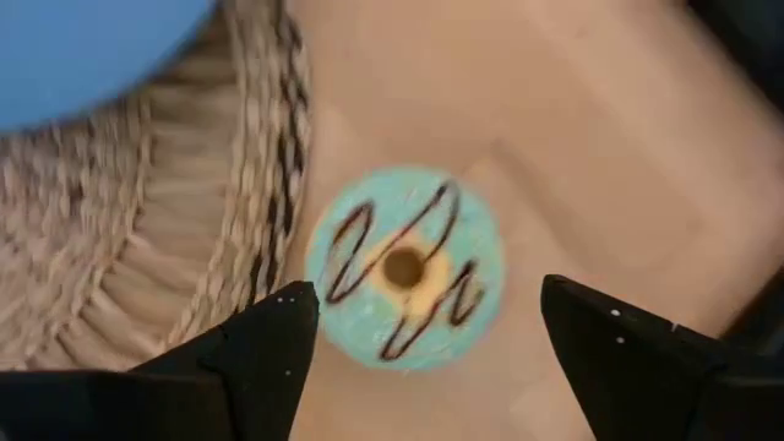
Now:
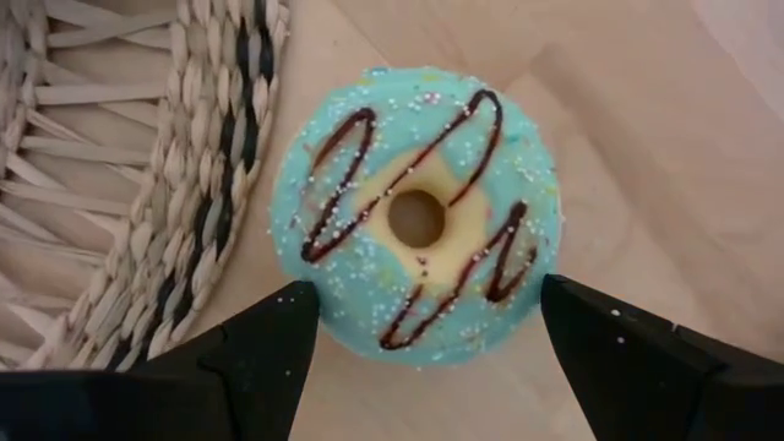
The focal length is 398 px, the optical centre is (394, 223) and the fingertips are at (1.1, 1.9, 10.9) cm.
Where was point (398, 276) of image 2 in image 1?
[390, 311]
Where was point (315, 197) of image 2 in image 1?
[335, 261]
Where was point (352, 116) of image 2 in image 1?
[357, 208]
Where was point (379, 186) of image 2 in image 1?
[377, 252]
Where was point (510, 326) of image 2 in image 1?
[468, 342]
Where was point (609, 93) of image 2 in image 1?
[548, 172]
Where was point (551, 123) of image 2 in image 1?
[504, 196]
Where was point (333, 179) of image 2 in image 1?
[347, 249]
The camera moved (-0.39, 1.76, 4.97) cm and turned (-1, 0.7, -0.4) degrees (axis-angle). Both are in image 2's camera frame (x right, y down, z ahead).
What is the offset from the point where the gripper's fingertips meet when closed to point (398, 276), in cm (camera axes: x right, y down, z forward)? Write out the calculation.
Same point in image 1: (390, 311)
Lens distortion: small
With the camera's turn undone = (390, 311) rotated by (1, -0.7, 0.4) degrees = (385, 304)
Shift in y = 304 - 276 = 28 px
Pixels from centre = 304 - 223 = 81 px
Depth = (focal length * move down - pixels from centre * move ahead) / shift = (398 * 1.76 - 81 * 4.97) / 28 = (700.48 - 402.57) / 28 = 297.91 / 28 = 10.6 cm
Right of the camera = (x - centre x) * depth / focal length = (398 - 394) * 10.6 / 398 = 0.1 cm
Down from the camera = (y - centre y) * depth / focal length = (276 - 223) * 10.6 / 398 = 1.4 cm
From the fingertips = (right, down, depth) - fingertips = (0.1, 1.4, 10.6) - (1.1, 1.9, 10.9) = (-1.0, -0.5, -0.3) cm
Would closing now pinch that exact spot? yes
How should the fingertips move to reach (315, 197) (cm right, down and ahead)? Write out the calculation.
Same point in image 1: (335, 261)
Lens distortion: small
With the camera's turn undone = (335, 261) rotated by (1, -0.7, 0.4) degrees = (330, 254)
Shift in y = 254 - 197 = 57 px
Pixels from centre = 254 - 223 = 31 px
Depth = (focal length * move down - pixels from centre * move ahead) / shift = (398 * 1.76 - 31 * 4.97) / 57 = (700.48 - 154.07) / 57 = 546.41 / 57 = 9.6 cm
Right of the camera = (x - centre x) * depth / focal length = (315 - 394) * 9.6 / 398 = -1.9 cm
Down from the camera = (y - centre y) * depth / focal length = (197 - 223) * 9.6 / 398 = -0.6 cm
From the fingertips = (right, down, depth) - fingertips = (-1.9, -0.6, 9.6) - (1.1, 1.9, 10.9) = (-3.0, -2.5, -1.3) cm
Would closing now pinch that exact spot? no
